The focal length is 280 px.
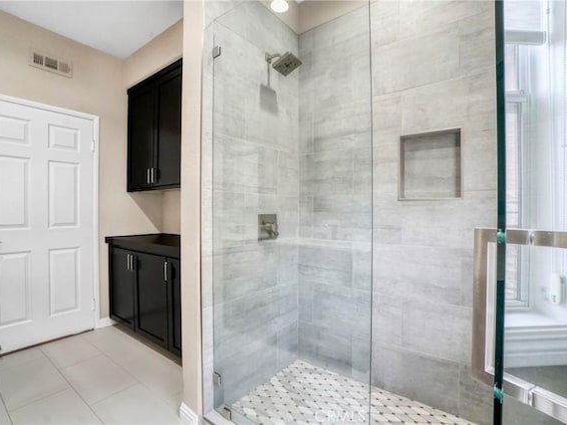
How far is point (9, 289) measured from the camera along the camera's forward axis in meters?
2.29

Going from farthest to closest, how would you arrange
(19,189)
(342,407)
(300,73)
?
(19,189) > (300,73) > (342,407)

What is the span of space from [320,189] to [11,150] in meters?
2.45

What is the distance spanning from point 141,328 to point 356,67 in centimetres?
257

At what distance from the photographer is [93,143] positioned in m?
2.72

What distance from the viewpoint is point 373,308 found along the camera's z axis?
6.07 ft

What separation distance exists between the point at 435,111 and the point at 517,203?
119 centimetres

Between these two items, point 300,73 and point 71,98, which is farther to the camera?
point 71,98

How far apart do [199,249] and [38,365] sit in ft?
5.63

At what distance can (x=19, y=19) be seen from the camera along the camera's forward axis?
7.64 ft

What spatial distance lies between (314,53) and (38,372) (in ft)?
9.39

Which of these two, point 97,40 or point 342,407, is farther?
point 97,40

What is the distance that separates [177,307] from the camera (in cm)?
209

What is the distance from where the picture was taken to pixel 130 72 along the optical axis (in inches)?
113

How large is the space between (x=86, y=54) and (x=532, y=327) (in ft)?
11.8

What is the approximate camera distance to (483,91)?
4.84ft

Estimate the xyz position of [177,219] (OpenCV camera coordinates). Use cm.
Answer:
(-112, 7, 303)

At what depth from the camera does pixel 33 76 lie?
240 cm

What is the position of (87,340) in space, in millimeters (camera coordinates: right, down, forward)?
(-1714, 1124, 2516)

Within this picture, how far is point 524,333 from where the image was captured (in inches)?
22.0

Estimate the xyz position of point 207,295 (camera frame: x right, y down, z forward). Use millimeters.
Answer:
(-409, 448, 1547)

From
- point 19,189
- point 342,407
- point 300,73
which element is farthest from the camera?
point 19,189

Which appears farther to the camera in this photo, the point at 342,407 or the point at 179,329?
the point at 179,329
